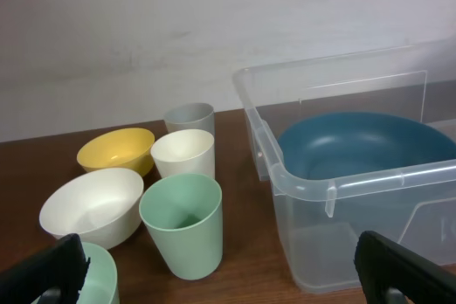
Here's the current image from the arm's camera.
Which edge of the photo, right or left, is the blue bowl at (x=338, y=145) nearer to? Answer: Right.
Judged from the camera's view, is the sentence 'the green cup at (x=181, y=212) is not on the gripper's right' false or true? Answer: True.
